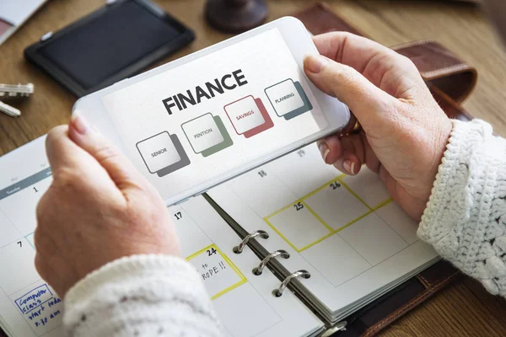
If I set the knit cuff at pixel (451,187) beside the ring binder ring at pixel (288,280), which one is bigger? Answer in a sentence.
Answer: I think the knit cuff.
